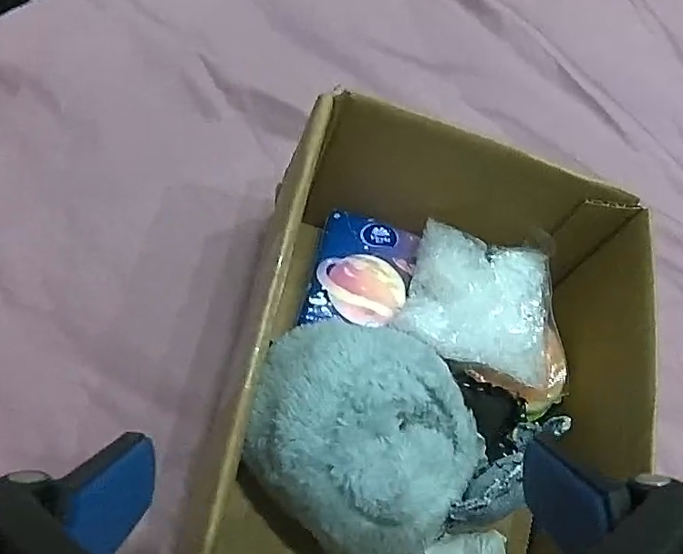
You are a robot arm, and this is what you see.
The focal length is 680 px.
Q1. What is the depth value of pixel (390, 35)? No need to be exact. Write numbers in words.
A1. Sixteen inches

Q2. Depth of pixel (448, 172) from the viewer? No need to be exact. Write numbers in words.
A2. Twelve inches

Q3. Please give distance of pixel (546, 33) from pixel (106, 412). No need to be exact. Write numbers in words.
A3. Fifteen inches

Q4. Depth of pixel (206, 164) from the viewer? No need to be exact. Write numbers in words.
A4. Thirteen inches

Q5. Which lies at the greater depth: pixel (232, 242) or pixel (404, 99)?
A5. Pixel (404, 99)

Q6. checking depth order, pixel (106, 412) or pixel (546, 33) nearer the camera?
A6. Pixel (106, 412)

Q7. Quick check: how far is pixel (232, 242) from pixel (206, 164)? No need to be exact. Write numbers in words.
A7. Two inches

